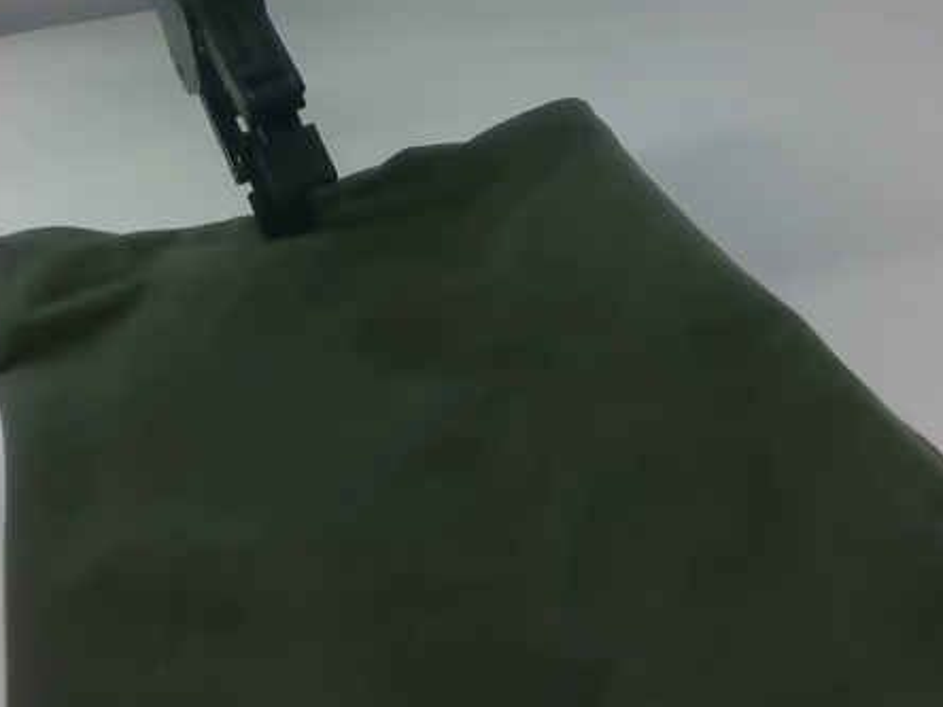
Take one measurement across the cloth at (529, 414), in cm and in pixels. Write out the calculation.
Physical span ≈ 25.8 cm
Endpoints: (3, 414), (888, 414)
Span in the image = 888 − 3 = 885 px
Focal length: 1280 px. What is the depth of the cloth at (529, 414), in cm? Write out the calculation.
Depth = focal length × physical span ÷ span in the image = 1280 × 25.8 ÷ 885 = 37.3 cm
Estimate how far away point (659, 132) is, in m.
0.54
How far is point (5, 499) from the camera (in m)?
0.36
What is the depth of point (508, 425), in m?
0.37
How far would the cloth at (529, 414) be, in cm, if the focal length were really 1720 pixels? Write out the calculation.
Depth = focal length × physical span ÷ span in the image = 1720 × 25.8 ÷ 885 = 50.1 cm
